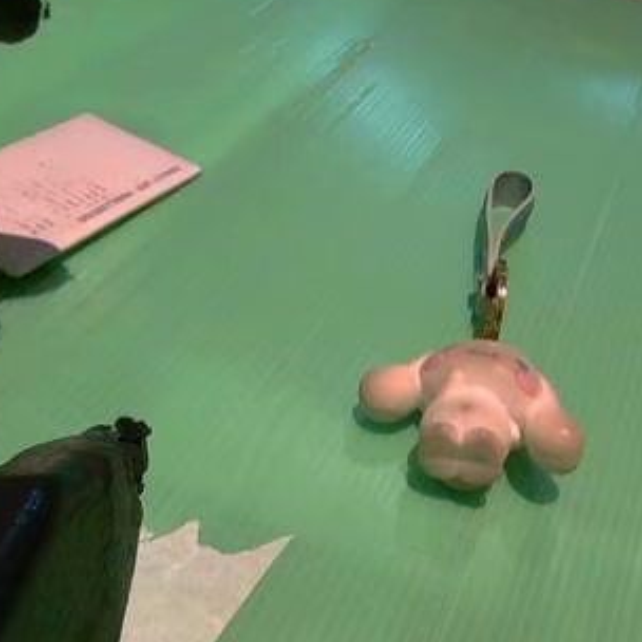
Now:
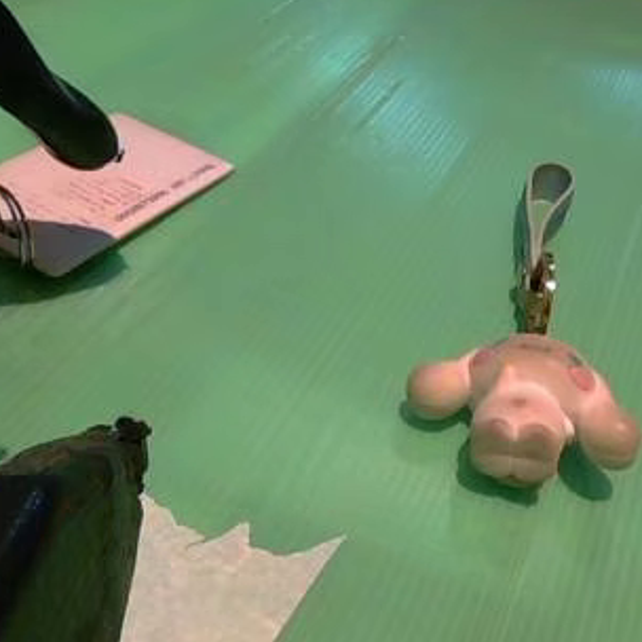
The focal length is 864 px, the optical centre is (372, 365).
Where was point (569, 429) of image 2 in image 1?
[514, 434]
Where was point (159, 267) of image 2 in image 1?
[121, 268]
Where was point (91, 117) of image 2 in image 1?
moved
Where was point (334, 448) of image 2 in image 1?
[287, 450]
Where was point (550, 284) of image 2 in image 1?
[502, 290]
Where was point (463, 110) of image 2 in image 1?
[431, 117]
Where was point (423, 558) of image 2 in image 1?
[369, 558]
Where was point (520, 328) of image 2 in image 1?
[475, 333]
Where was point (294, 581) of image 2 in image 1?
[241, 579]
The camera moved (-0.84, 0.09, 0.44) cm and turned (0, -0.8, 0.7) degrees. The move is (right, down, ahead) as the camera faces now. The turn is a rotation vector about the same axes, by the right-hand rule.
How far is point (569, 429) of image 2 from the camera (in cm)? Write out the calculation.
In image 1: (514, 434)
Lens distortion: small
Without the rotation = (514, 434) rotated by (0, 0.8, -0.7) degrees = (527, 432)
Shift in x = 527 - 569 = -42 px
Pixels from centre = 527 - 372 = 155 px
Depth = (focal length · move right - pixels from centre · move ahead) / shift = (864 · (-0.84) - 155 · 0.44) / (-42) = (-725.76 - 68.2) / (-42) = -793.96 / (-42) = 18.9 cm
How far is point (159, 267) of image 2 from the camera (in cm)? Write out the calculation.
In image 1: (121, 268)
Lens distortion: small
Without the rotation = (121, 268) rotated by (0, 0.8, -0.7) degrees = (133, 271)
Shift in x = 133 - 159 = -26 px
Pixels from centre = 133 - 372 = -239 px
Depth = (focal length · move right - pixels from centre · move ahead) / shift = (864 · (-0.84) - (-239) · 0.44) / (-26) = (-725.76 - (-105.16)) / (-26) = -620.6 / (-26) = 23.9 cm
